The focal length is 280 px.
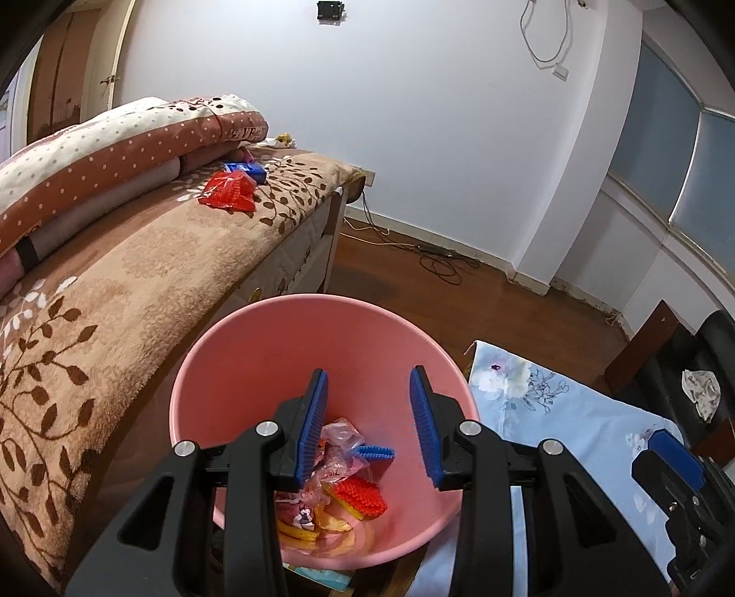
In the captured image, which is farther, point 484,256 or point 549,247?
point 484,256

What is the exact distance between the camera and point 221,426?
199 millimetres

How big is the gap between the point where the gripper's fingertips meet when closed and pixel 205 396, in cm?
13.9

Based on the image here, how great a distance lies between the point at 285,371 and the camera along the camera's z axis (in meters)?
0.277

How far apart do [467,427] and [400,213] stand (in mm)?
1651

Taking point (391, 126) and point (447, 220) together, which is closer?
point (391, 126)

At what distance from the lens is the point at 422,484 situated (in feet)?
0.694

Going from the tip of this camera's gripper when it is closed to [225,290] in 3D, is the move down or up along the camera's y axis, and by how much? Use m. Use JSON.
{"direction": "up", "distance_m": 0.050}

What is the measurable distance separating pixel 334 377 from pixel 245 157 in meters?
0.568

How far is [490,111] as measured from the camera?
3.762ft

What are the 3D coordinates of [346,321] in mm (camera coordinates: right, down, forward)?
(-21, 17, 267)

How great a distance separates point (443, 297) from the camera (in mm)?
1286

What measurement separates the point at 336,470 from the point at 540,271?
5.613 feet

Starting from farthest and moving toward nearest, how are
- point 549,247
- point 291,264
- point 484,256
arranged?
point 484,256 → point 549,247 → point 291,264

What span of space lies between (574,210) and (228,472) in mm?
1783

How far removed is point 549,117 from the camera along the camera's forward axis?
3.470 feet

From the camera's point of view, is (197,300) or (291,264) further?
(291,264)

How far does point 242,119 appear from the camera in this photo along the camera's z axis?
48.3cm

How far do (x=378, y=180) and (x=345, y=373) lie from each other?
57.39 inches

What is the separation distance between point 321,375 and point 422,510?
0.517ft

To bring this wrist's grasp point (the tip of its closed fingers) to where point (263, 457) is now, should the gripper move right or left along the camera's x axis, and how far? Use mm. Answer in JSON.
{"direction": "left", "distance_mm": 29}

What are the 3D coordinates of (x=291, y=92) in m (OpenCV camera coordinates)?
(-0.440, -1.219, 1.257)

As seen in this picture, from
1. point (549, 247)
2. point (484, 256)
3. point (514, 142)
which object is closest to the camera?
point (514, 142)

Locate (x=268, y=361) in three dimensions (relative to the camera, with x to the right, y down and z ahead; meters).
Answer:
(-0.096, 0.056, 0.255)

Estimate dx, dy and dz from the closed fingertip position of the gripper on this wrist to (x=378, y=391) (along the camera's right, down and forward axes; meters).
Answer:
(0.011, 0.058, 0.156)

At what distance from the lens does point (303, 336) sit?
0.266 meters

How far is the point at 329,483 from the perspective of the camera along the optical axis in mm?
258
